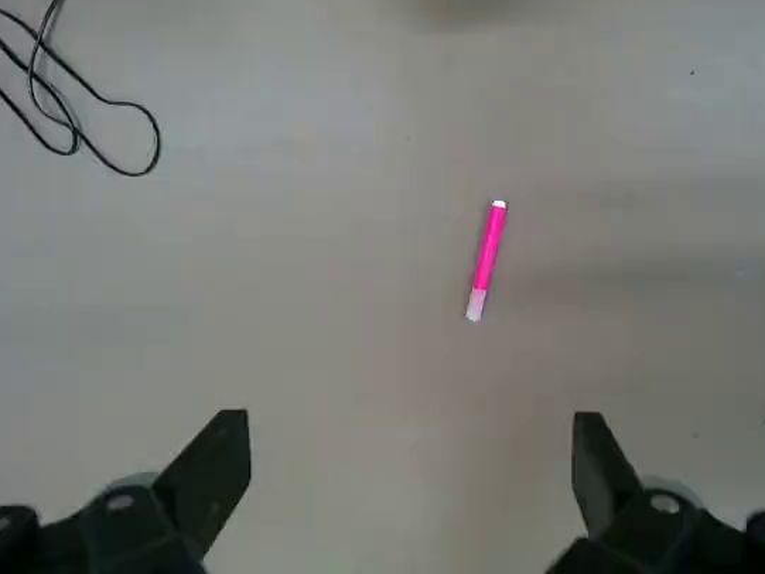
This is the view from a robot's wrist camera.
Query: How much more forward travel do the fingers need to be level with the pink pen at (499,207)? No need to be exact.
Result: Still 42cm.
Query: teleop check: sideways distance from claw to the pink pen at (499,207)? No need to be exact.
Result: 6cm to the right to line up with the pink pen at (499,207).
